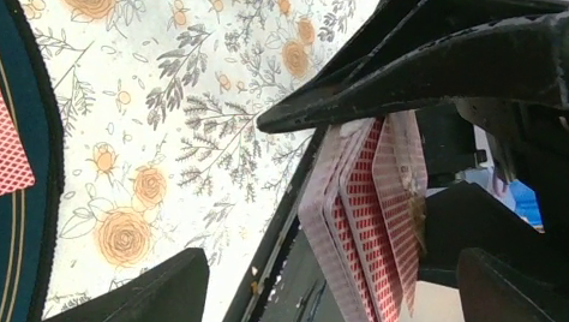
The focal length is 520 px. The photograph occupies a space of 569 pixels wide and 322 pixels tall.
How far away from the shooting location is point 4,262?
11.82 inches

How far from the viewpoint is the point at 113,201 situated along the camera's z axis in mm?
362

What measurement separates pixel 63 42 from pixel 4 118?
68mm

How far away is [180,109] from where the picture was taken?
0.417 metres

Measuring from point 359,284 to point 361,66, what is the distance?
0.076m

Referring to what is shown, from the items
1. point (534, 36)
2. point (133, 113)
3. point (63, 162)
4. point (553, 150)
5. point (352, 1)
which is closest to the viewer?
point (534, 36)

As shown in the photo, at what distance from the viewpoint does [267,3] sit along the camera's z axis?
51.5cm

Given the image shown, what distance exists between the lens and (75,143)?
1.141 feet

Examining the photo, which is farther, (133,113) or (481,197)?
(133,113)

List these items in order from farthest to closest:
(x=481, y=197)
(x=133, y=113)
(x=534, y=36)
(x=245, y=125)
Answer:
(x=245, y=125) > (x=133, y=113) > (x=481, y=197) > (x=534, y=36)

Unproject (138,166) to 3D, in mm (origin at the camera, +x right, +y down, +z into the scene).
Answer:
(-102, 4, 381)

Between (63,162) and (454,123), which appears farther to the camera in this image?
(454,123)

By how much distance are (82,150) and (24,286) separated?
9.1cm

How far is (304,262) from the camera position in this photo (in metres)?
0.500

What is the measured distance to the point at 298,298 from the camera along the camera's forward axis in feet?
1.595

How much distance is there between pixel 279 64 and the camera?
51.4 centimetres

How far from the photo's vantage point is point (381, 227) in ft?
0.535

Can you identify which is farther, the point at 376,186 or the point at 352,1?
the point at 352,1

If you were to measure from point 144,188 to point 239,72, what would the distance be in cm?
14.6

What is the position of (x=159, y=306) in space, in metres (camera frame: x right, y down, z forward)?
(-0.026, 0.030, 0.109)

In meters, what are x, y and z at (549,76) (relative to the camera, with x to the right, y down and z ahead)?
(0.061, -0.020, 0.114)

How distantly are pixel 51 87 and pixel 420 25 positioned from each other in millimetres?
249

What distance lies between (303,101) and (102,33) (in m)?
0.237
